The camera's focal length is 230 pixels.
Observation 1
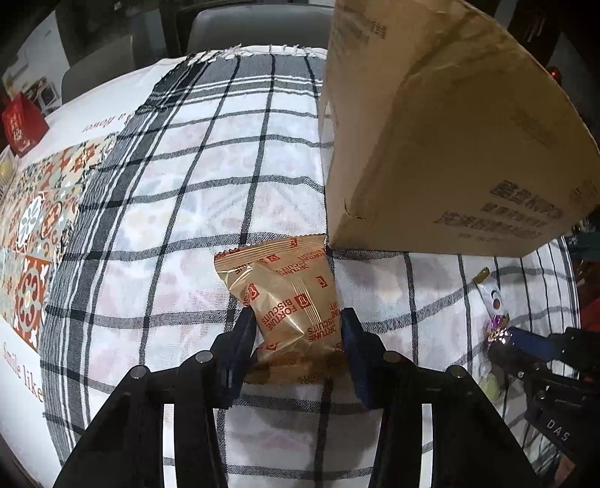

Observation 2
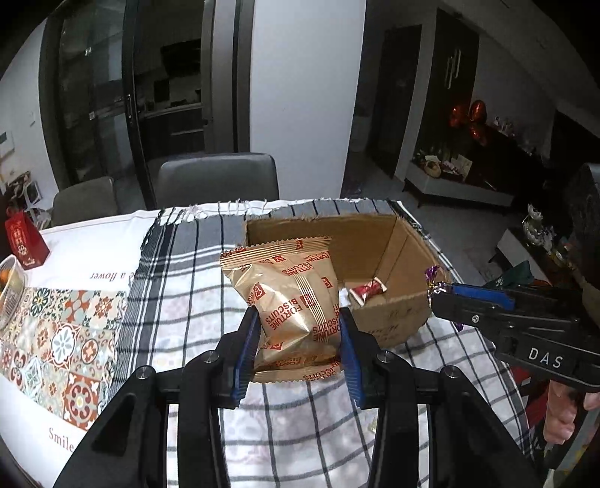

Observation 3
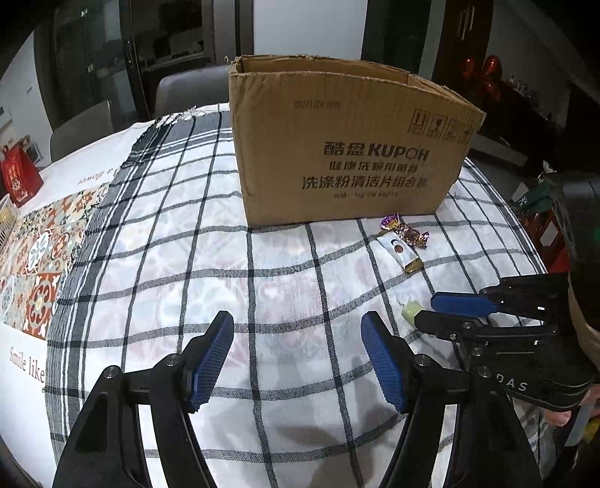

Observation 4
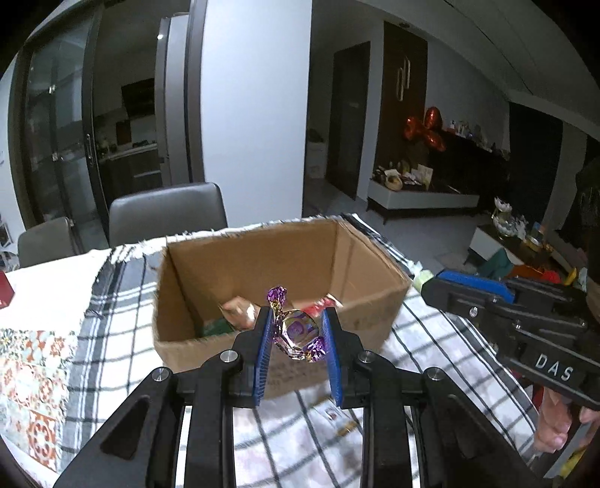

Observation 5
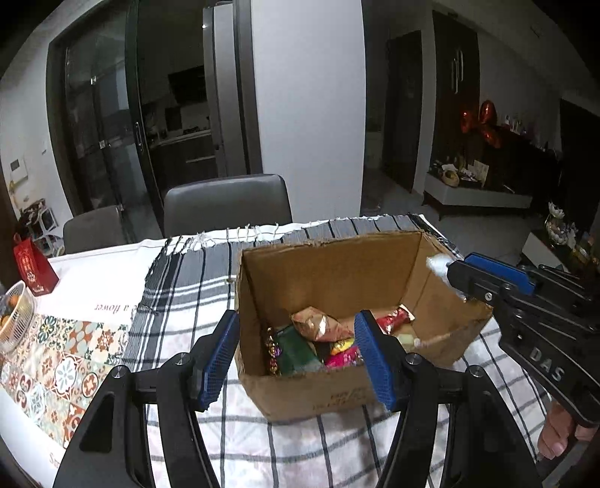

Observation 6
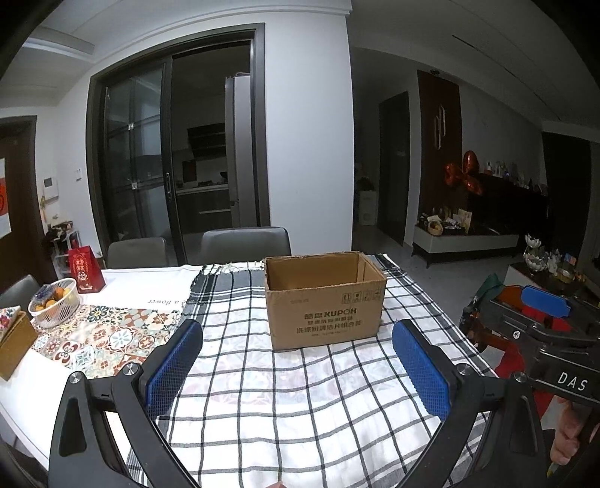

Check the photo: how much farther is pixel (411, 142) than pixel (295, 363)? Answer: ~191.9 cm
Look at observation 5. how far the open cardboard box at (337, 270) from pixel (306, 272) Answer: ~4.0 cm
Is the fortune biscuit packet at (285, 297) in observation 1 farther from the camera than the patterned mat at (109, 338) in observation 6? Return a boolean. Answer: false
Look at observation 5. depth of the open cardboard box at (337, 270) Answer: ~27.9 cm
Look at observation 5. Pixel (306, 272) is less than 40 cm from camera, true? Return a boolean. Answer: true
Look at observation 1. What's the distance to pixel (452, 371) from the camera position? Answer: ~6.3 cm
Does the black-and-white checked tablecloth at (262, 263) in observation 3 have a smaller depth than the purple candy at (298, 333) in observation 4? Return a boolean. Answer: false
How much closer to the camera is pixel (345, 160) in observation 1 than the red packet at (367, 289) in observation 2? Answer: 26.7 cm
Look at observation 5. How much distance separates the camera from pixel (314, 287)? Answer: ~29.2 cm
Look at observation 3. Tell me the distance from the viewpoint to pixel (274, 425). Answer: ~13.1 cm
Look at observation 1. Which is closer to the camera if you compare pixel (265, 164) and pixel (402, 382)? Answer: pixel (402, 382)
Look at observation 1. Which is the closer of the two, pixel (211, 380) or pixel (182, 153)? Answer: pixel (211, 380)
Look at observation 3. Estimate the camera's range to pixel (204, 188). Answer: ~27.2 cm
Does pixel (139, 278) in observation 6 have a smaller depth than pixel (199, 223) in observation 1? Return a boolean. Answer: false
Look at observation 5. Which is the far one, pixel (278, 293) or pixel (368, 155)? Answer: pixel (368, 155)
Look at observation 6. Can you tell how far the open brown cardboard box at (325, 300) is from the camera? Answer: ~41.6 cm
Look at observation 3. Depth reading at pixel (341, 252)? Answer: ~22.1 cm
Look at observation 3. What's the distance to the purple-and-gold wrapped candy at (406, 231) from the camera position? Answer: ~22.6 cm
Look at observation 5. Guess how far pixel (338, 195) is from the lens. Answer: ~138.9 cm
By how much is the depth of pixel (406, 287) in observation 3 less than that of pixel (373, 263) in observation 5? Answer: 8.2 cm
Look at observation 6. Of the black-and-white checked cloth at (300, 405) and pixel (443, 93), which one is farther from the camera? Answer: pixel (443, 93)
